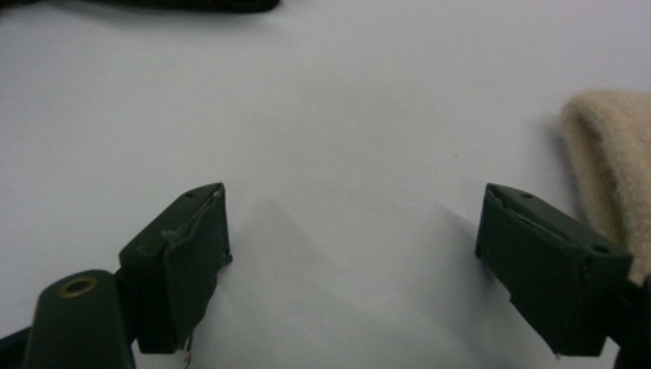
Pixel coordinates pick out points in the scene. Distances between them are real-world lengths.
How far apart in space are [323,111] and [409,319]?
8.0 cm

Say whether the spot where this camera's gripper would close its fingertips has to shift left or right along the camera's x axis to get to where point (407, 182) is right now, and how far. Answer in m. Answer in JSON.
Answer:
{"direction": "right", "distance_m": 0.020}

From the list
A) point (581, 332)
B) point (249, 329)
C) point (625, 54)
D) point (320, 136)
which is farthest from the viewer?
point (625, 54)

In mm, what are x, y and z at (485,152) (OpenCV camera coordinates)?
(59, -11, 122)

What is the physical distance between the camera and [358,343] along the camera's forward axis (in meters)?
0.09

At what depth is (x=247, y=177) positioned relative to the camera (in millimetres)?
117

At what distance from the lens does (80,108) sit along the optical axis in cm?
13.2

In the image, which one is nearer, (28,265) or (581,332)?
(581,332)

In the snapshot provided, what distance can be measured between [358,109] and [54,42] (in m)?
0.14

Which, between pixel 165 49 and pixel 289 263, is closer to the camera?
pixel 289 263

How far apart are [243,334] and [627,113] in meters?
0.13

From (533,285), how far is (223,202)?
0.07 metres

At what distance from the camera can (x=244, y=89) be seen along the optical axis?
0.448ft

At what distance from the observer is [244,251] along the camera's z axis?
0.10 meters

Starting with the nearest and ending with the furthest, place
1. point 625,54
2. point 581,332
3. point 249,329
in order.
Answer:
point 581,332, point 249,329, point 625,54

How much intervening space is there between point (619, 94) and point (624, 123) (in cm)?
1.7

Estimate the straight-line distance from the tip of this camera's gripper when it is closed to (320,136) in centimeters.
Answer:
3.0

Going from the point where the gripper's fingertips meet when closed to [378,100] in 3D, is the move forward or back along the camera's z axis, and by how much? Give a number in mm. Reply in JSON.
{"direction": "forward", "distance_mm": 22}

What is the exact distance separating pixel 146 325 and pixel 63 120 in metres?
0.11

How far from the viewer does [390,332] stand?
0.09 m

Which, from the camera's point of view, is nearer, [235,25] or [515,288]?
[515,288]

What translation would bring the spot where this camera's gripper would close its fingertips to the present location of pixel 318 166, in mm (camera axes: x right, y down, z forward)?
(-11, -13, 7)

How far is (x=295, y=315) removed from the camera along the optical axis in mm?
96

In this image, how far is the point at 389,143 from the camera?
0.12 metres

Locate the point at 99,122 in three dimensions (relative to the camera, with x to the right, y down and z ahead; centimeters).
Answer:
(-8.8, -2.4, 12.9)

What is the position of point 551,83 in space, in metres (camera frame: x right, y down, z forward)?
(0.095, -0.042, 0.139)

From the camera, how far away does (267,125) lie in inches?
5.05
